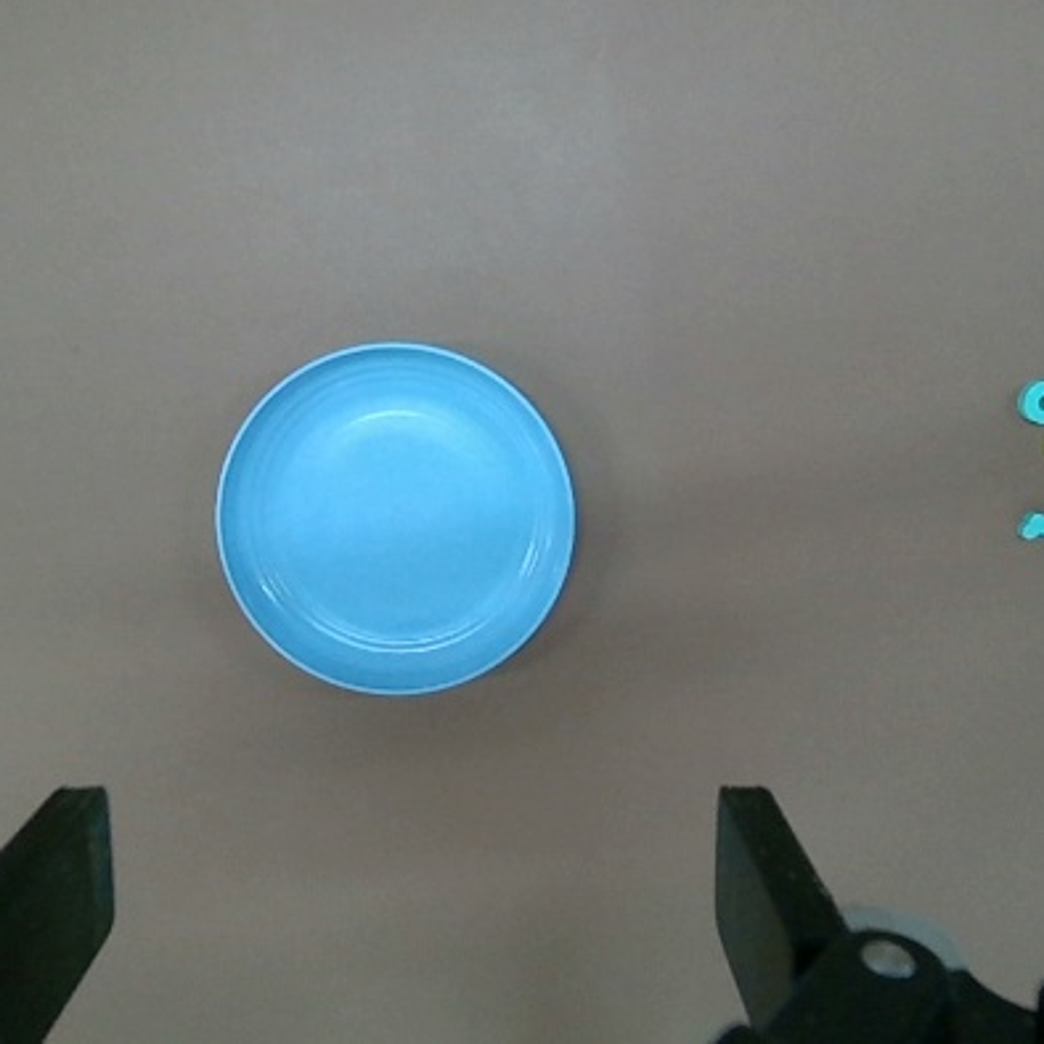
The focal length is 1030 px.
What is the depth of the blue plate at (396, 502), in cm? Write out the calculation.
Physical size ~ 19.7 cm
Opposite edges: (218, 519), (573, 519)
Apparent size = 573 - 218 = 355 px
Depth = focal length * physical size / apparent size = 1030 * 19.7 / 355 = 57.2 cm
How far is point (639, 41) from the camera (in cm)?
56.2
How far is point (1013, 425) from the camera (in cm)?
58.5
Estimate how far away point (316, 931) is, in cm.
61.7
